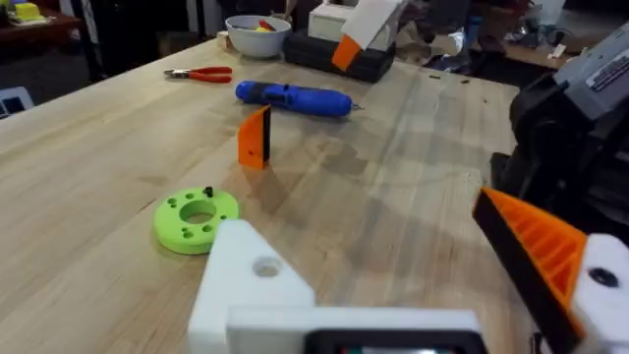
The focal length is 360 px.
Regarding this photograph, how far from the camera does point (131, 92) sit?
2.113 feet

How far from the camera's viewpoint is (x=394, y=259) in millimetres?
379

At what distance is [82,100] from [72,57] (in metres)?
3.140

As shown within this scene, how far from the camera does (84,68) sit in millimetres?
2927

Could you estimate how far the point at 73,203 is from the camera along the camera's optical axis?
403 mm

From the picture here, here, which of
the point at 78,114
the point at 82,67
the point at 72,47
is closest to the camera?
the point at 78,114

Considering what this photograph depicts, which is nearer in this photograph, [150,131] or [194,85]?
[150,131]

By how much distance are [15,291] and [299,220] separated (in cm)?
26.8

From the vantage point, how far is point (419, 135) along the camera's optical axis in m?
0.613

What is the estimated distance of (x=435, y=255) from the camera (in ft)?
1.279

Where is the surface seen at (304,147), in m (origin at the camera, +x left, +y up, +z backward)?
(0.011, 0.050, -0.543)

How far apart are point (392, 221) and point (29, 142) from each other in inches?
19.64

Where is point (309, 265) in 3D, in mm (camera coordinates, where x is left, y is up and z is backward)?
(3, -86, -360)

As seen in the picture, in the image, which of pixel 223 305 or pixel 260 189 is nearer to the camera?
pixel 223 305

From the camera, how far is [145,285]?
0.325 metres

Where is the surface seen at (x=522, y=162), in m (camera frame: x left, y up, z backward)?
(-0.260, 0.022, -0.441)

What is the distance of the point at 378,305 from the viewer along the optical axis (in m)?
0.331

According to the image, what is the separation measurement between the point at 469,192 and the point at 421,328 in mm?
432

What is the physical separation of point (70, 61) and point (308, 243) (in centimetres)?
349.7

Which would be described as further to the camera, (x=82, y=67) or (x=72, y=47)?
(x=72, y=47)

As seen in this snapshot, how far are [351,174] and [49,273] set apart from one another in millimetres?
354

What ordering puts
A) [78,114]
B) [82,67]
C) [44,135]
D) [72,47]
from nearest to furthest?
[44,135]
[78,114]
[82,67]
[72,47]

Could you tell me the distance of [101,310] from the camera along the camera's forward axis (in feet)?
0.991
